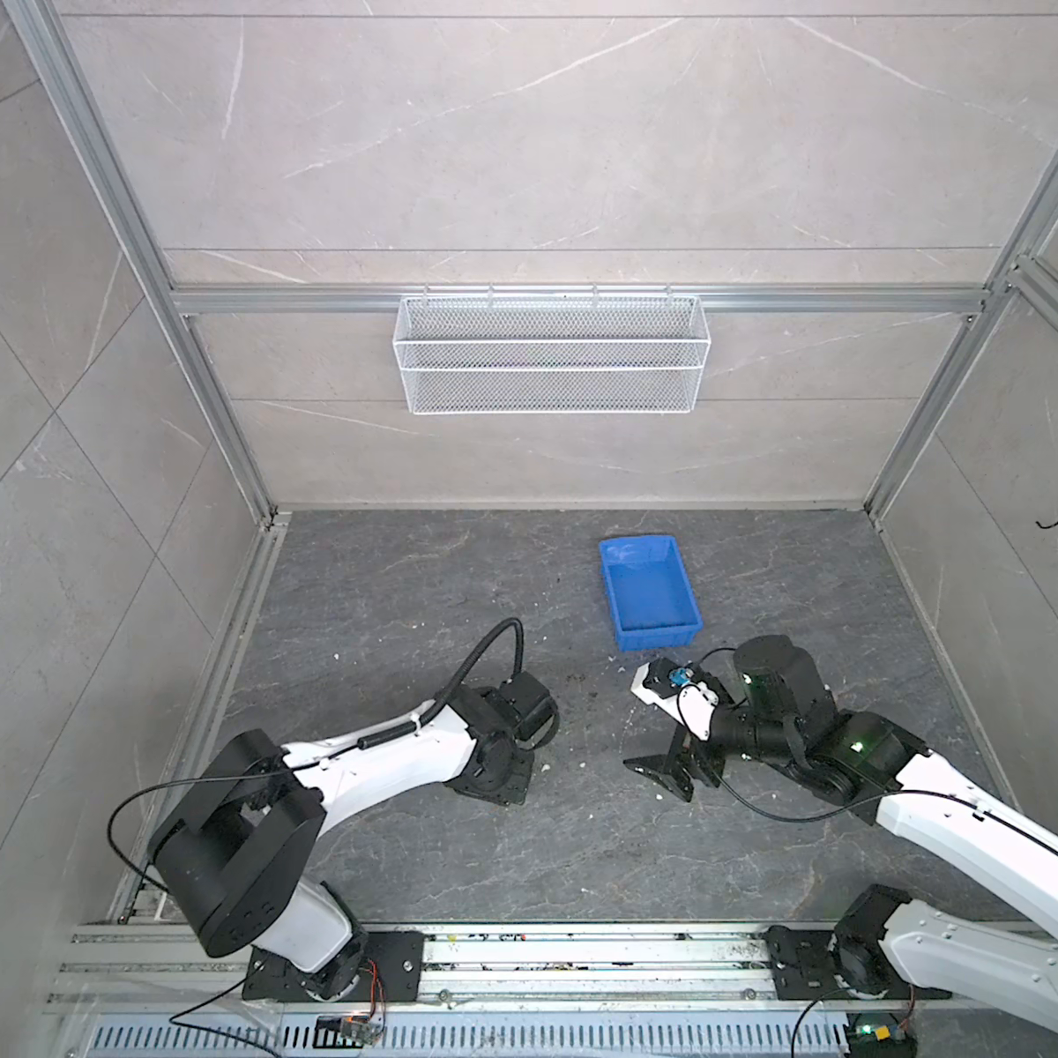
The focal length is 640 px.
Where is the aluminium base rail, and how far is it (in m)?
(429, 987), 0.731 m
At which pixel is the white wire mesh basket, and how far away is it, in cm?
(645, 359), 90.5 cm
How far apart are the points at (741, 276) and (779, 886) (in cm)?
83.4
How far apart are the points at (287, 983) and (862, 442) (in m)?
1.201
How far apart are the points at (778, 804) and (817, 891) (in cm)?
11.1
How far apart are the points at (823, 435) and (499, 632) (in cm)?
77.8
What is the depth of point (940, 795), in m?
0.507
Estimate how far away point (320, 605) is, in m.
1.095
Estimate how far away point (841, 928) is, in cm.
67.5
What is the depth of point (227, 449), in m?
1.118
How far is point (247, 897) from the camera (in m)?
0.429
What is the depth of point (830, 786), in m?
0.546
